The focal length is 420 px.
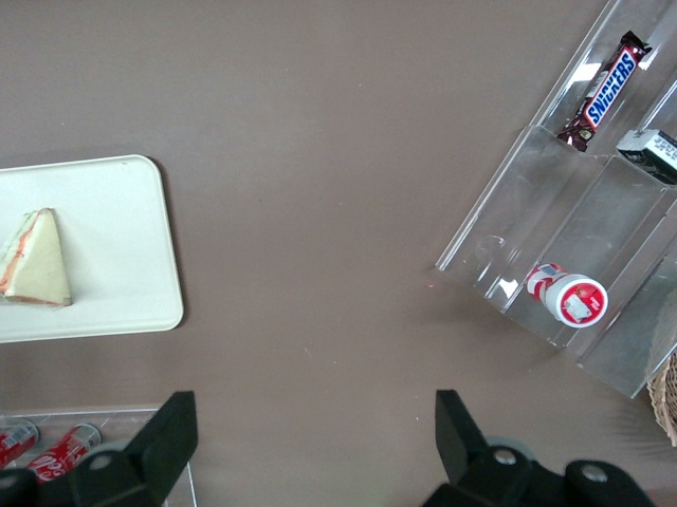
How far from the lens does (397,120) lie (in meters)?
0.566

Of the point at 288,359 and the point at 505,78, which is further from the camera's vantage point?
the point at 288,359

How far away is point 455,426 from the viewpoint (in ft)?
0.373

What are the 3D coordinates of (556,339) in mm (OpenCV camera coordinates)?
(297, 126, 592)

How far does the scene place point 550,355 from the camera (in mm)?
612

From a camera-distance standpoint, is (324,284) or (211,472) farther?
(211,472)

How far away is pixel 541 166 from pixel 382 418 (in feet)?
1.417

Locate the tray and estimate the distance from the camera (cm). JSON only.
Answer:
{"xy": [106, 255], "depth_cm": 62.3}

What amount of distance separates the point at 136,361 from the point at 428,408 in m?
0.456

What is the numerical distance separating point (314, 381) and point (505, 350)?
0.287 m

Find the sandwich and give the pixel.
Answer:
[33,263]

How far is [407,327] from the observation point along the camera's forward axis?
0.617 meters

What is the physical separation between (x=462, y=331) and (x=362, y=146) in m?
0.303

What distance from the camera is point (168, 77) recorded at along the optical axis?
1.885 feet

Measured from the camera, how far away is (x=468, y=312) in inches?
23.97

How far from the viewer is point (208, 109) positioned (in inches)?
22.76

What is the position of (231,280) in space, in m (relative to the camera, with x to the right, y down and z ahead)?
(-0.168, 0.044, 0.619)

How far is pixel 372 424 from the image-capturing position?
0.649 metres

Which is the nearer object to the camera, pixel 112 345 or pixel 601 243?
pixel 601 243
